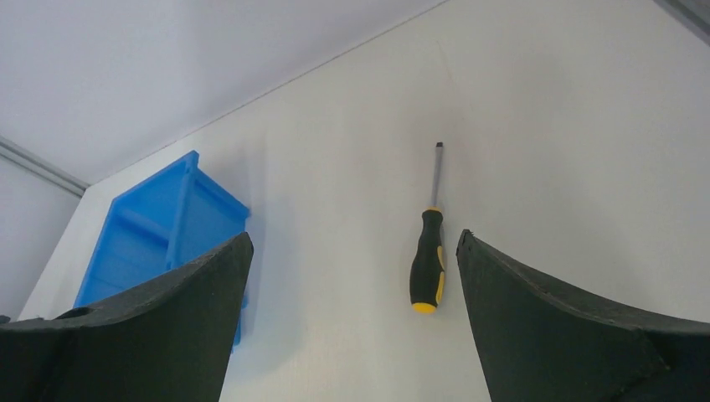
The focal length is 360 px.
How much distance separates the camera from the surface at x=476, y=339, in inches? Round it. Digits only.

5

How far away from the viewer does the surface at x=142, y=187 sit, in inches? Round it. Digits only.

19

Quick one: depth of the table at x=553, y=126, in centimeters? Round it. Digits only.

36

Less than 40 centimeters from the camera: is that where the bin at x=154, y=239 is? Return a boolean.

false

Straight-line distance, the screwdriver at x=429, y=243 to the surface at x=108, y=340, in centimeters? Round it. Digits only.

29

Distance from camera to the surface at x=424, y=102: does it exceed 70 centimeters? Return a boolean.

false

